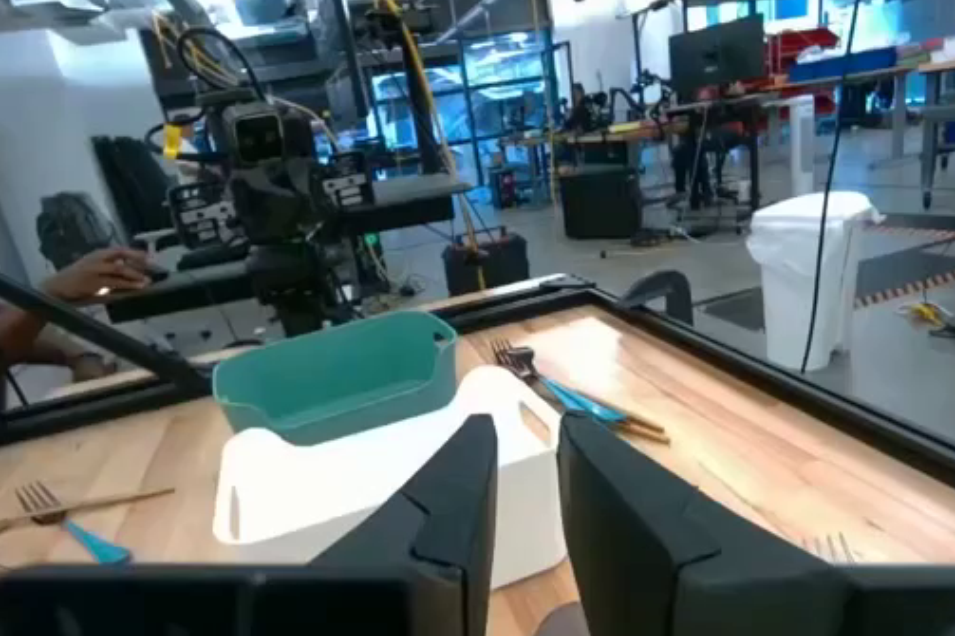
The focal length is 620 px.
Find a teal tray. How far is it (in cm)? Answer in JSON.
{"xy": [354, 376], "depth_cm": 62.2}
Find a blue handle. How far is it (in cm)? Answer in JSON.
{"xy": [105, 551], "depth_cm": 44.1}
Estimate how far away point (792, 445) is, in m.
0.44
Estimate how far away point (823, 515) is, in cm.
36.5
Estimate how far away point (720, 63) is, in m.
4.07
